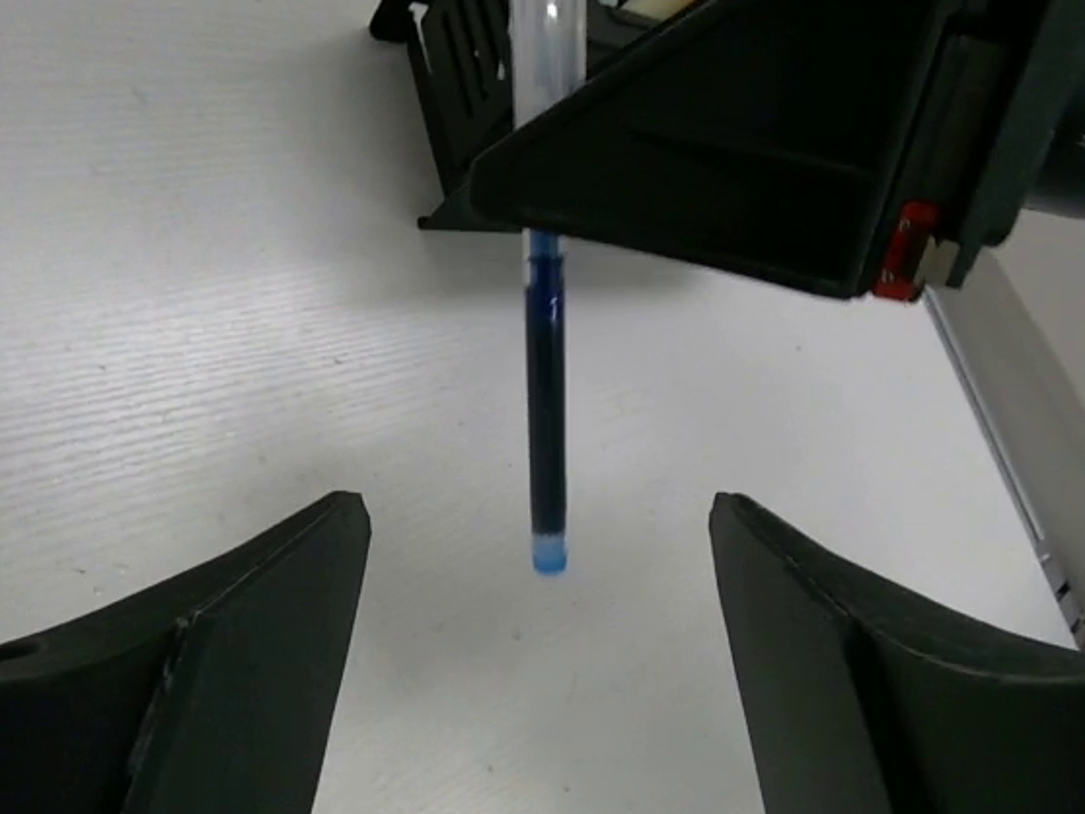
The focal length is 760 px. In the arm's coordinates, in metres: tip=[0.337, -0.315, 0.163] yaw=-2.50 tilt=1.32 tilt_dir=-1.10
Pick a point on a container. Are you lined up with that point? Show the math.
Container: at (448, 6)
Where the gripper would land if it went straight down: (310, 608)
Gap right in the picture ~ 0.011 m
Gap up in the picture ~ 0.238 m
Picture right, in the arm's axes = (cos(yaw), sin(yaw)) = (cos(-2.50), sin(-2.50)) = (-0.801, -0.598)
Picture up, in the arm's axes = (-sin(yaw), cos(yaw)) = (0.598, -0.801)
Move = gap right * picture right + gap up * picture up = 0.011 * (-0.801, -0.598) + 0.238 * (0.598, -0.801) = (0.134, -0.197) m
New position = tip + move = (0.337, -0.315) + (0.134, -0.197) = (0.471, -0.512) m
Length of the move = sqrt(0.134**2 + (-0.197)**2) = 0.238 m
Lined up (within 0.02 m)? 0.238 >= 0.02, so no
